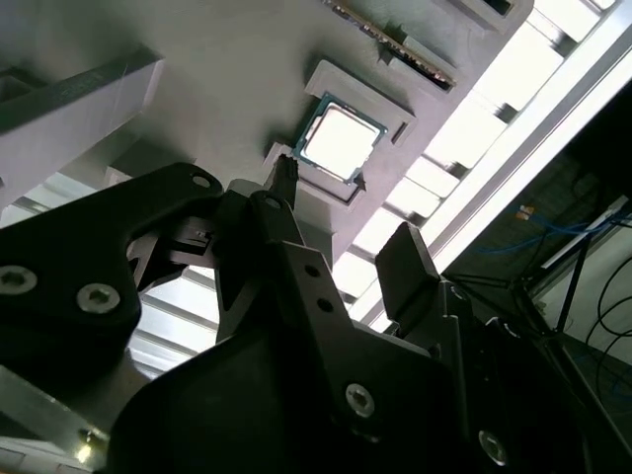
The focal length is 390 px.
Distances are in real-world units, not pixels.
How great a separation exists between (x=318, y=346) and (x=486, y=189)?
0.672ft

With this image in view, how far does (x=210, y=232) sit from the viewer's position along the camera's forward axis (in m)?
0.111

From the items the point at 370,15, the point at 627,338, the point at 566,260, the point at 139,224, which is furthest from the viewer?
the point at 627,338

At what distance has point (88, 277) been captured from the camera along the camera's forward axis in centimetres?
6.9

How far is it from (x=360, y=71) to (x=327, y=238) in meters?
0.099

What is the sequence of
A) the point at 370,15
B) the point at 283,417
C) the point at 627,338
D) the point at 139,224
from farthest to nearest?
the point at 627,338
the point at 370,15
the point at 139,224
the point at 283,417

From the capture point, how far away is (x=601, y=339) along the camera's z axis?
4.402 feet

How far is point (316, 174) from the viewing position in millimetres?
219

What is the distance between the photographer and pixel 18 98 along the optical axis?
11.7cm

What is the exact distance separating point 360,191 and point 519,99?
0.099m

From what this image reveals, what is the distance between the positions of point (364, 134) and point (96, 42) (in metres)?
0.142

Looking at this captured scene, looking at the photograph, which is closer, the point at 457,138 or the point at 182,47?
the point at 182,47

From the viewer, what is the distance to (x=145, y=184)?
0.099m

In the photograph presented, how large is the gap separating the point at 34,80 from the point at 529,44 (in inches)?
10.03

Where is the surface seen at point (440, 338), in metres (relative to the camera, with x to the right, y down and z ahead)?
(0.033, 0.027, 0.102)

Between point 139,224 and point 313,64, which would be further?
point 313,64

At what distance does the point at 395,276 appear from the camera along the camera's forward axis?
0.145 m

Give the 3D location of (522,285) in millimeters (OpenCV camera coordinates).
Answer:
(651, 163, 1217)

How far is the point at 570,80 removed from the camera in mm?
205

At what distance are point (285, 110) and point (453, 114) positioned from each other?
0.302 ft

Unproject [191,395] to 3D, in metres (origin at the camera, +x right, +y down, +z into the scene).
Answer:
(-0.019, 0.025, 0.061)

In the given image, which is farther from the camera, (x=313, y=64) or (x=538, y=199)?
(x=538, y=199)

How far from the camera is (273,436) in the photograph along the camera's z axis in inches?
2.41
